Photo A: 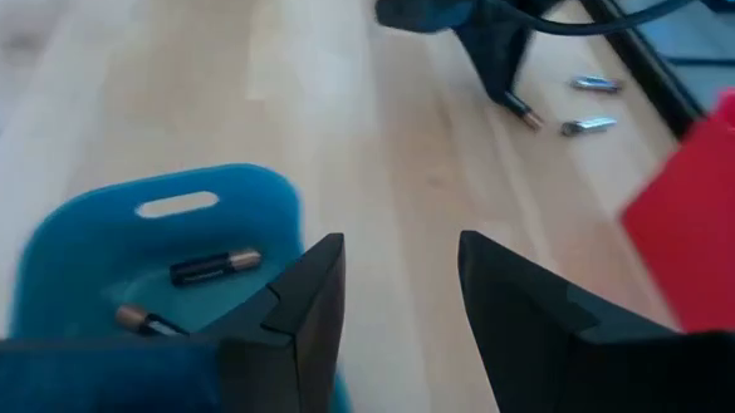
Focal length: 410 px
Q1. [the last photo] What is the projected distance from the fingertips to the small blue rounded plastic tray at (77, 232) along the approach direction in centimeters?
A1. ~5.5 cm.

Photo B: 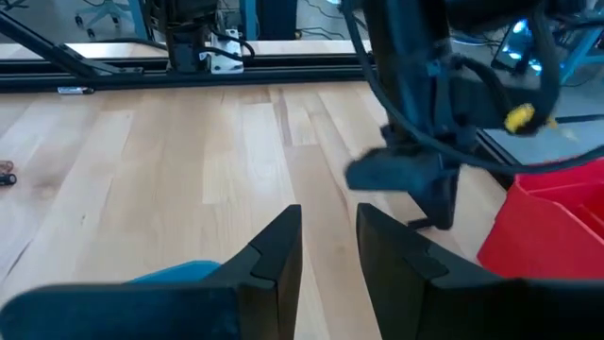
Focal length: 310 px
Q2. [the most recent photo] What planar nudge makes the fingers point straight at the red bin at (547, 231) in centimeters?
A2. 15.3 cm right / 5.5 cm down.

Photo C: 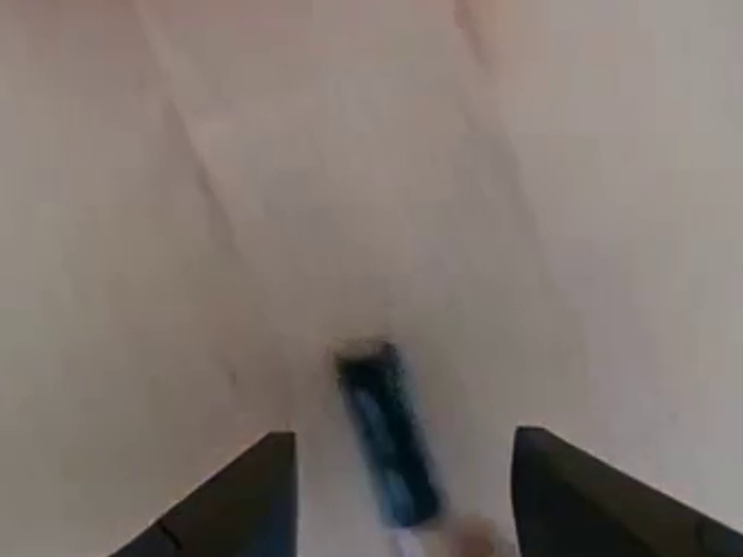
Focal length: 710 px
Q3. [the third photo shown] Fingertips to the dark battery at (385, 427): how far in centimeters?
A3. ~1.2 cm.

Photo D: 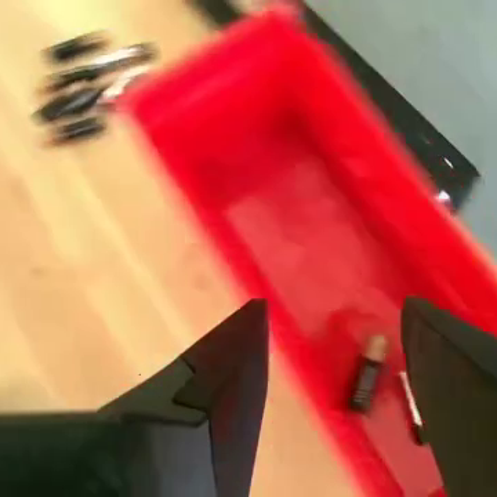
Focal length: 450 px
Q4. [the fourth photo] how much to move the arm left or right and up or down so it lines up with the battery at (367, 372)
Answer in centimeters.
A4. 3.5 cm right / 11.5 cm down.

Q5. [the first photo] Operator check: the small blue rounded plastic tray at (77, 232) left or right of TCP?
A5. Left.

